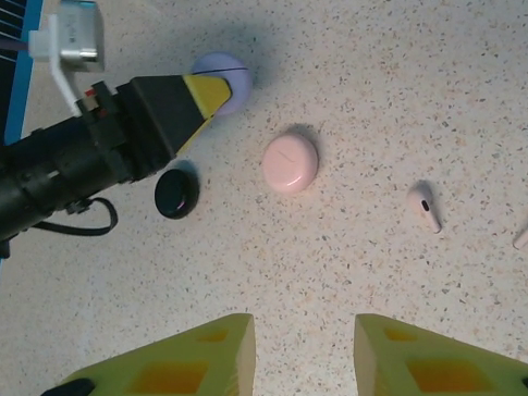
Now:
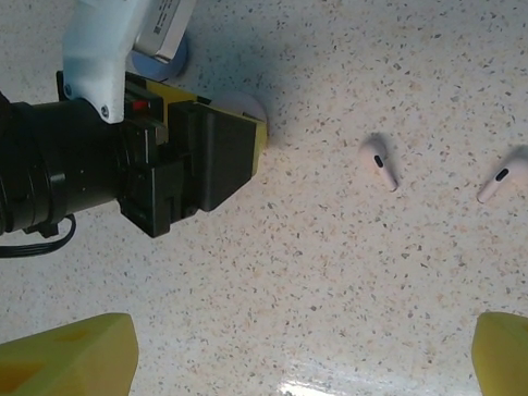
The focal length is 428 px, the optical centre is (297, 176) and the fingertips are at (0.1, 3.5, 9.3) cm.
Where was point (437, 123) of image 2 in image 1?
[479, 175]
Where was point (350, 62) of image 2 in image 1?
[403, 117]
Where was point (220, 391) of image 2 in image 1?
out of view
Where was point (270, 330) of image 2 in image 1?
[317, 350]
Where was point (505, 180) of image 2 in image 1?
out of view
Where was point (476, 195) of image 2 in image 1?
[512, 241]
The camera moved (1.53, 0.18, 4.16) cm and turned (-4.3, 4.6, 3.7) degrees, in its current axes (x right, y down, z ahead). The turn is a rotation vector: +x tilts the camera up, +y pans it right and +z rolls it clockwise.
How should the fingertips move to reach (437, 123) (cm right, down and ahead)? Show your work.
Match in image 1: (479, 175)
Lens distortion: small
With the camera's turn undone = (479, 175) rotated by (4.3, -4.6, -3.7) degrees = (439, 133)
Shift in y = 133 - 123 = 10 px
Pixels from centre = 133 - 176 = -43 px
Depth = (focal length * move down - pixels from centre * move ahead) / shift = (428 * 0.18 - (-43) * 4.16) / 10 = (77.04 - (-178.88)) / 10 = 255.92 / 10 = 25.6 cm
Right of the camera = (x - centre x) * depth / focal length = (437 - 297) * 25.6 / 428 = 8.4 cm
Down from the camera = (y - centre y) * depth / focal length = (123 - 176) * 25.6 / 428 = -3.2 cm
Offset = (right, down, depth) - fingertips = (8.4, -3.2, 25.6) - (0.1, 3.5, 9.3) = (8.3, -6.7, 16.3) cm
Between the fingers? no
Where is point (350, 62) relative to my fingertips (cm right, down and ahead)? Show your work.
Match in image 1: (403, 117)
Lens distortion: small
With the camera's turn undone = (403, 117) rotated by (4.3, -4.6, -3.7) degrees = (363, 79)
Shift in y = 79 - 62 = 17 px
Pixels from centre = 79 - 176 = -97 px
Depth = (focal length * move down - pixels from centre * move ahead) / shift = (428 * 0.18 - (-97) * 4.16) / 17 = (77.04 - (-403.52)) / 17 = 480.56 / 17 = 28.3 cm
Right of the camera = (x - centre x) * depth / focal length = (350 - 297) * 28.3 / 428 = 3.5 cm
Down from the camera = (y - centre y) * depth / focal length = (62 - 176) * 28.3 / 428 = -7.5 cm
Offset = (right, down, depth) - fingertips = (3.5, -7.5, 28.3) - (0.1, 3.5, 9.3) = (3.4, -11.0, 19.0) cm
Between the fingers? no
